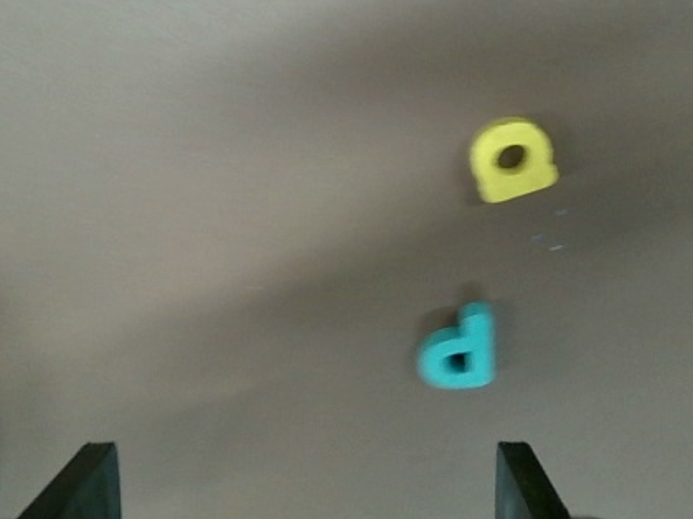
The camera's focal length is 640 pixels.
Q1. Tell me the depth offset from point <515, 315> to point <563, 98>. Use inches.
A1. -1.3 inches

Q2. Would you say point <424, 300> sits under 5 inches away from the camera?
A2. No

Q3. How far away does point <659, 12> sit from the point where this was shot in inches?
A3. 7.4 inches

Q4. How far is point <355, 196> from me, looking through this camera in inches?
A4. 8.5 inches

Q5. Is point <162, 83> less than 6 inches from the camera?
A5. No

